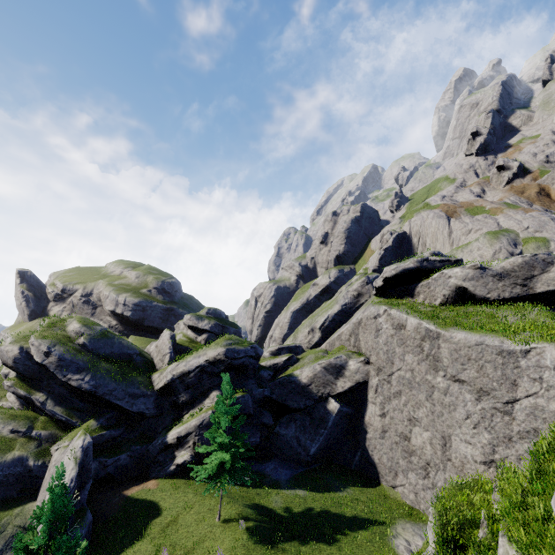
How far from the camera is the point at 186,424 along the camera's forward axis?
27.4m

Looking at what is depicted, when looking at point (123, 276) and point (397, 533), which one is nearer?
point (397, 533)

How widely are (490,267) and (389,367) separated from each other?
46.2 feet

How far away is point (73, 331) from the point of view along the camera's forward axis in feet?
104

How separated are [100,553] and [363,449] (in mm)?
24658

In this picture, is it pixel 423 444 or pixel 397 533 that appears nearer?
pixel 397 533

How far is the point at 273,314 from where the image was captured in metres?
71.2

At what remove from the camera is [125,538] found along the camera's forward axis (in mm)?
20975

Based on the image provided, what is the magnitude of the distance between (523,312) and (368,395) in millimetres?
16685

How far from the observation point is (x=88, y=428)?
27.4m

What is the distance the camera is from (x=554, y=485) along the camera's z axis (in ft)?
38.7

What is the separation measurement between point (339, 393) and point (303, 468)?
29.0 ft

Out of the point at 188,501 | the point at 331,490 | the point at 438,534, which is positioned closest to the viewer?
the point at 438,534

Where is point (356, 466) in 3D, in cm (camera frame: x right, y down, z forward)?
(868, 2091, 3093)

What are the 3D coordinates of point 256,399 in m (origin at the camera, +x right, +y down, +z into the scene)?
(-2.23, 12.94, 29.76)

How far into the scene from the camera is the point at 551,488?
458 inches

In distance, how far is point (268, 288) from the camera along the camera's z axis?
7399cm

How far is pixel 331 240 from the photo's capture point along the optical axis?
7784cm

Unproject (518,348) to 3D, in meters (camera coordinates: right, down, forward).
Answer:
(15.67, 4.63, 18.24)

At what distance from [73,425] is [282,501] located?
2212 centimetres

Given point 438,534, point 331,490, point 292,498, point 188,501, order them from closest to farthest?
point 438,534, point 188,501, point 292,498, point 331,490

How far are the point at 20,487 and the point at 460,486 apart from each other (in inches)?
1379

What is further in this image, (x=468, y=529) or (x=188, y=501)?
(x=188, y=501)
